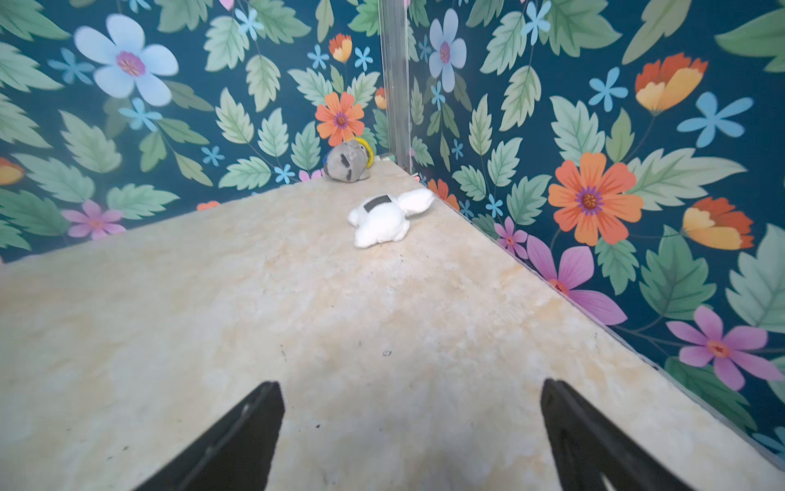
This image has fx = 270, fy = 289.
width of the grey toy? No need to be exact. 7 cm.
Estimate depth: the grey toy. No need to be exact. 44 cm.
